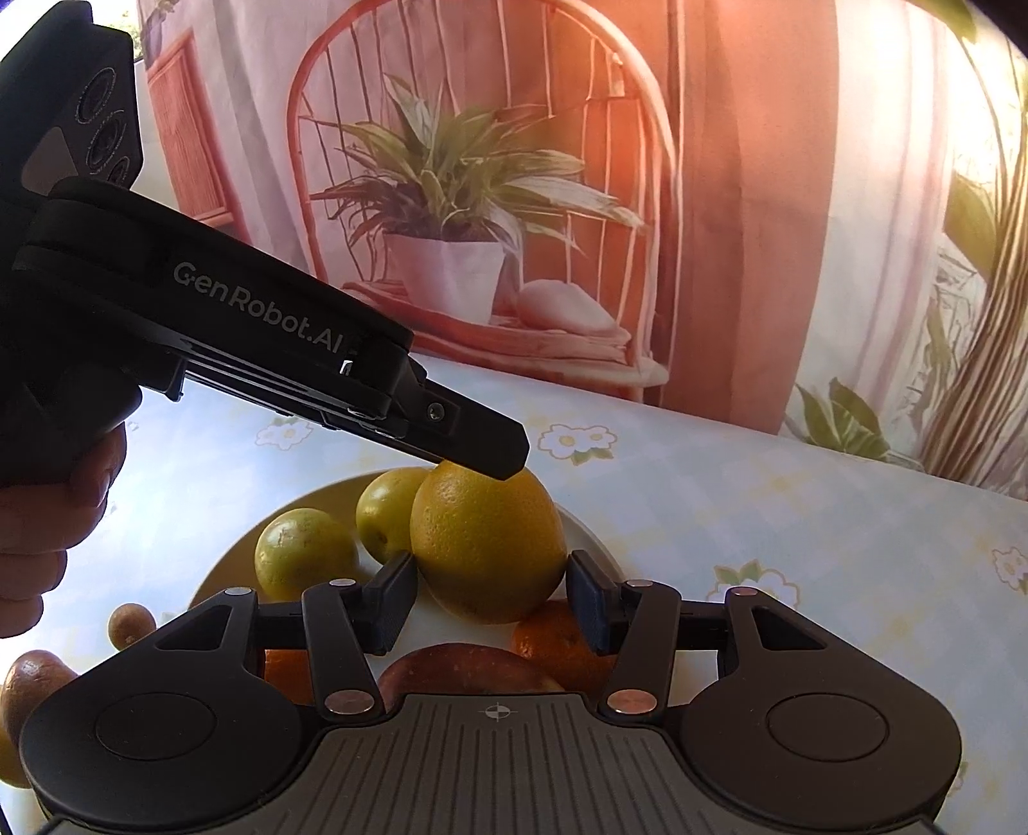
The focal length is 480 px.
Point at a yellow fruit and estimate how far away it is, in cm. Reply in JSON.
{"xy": [487, 540], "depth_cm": 12.7}
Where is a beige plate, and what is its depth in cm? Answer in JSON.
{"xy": [426, 627], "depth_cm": 19.1}
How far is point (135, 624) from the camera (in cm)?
17.9
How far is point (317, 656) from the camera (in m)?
0.069
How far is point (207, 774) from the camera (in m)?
0.038
